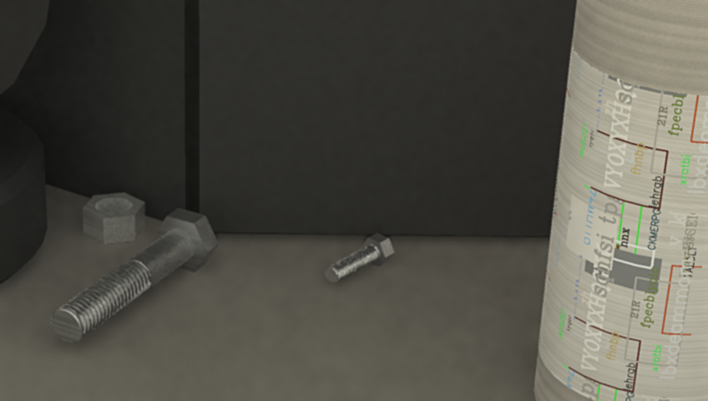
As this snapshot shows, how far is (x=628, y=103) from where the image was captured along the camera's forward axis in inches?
15.39

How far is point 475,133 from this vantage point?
0.528 meters

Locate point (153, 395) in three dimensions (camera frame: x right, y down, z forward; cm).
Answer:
(-5.9, 5.8, 44.9)

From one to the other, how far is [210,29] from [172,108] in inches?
1.48

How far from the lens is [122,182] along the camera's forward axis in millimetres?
555

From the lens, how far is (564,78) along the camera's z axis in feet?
1.711

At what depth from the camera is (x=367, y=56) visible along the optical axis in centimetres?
51.4

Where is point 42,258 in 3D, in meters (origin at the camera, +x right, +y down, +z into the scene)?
(-0.107, 0.020, 0.522)

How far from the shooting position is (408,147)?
1.736ft

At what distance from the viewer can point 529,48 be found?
51.6 centimetres

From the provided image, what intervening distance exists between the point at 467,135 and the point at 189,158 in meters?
0.099

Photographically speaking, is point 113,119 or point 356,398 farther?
point 113,119

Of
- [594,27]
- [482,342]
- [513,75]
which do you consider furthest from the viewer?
[513,75]

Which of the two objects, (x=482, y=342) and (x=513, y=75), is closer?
(x=482, y=342)

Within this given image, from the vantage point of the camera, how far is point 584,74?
0.402m

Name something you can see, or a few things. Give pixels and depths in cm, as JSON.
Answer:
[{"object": "nut", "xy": [113, 218], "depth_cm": 53.0}]

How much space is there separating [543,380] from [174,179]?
0.164 m

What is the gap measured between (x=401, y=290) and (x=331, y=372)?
5.8 centimetres
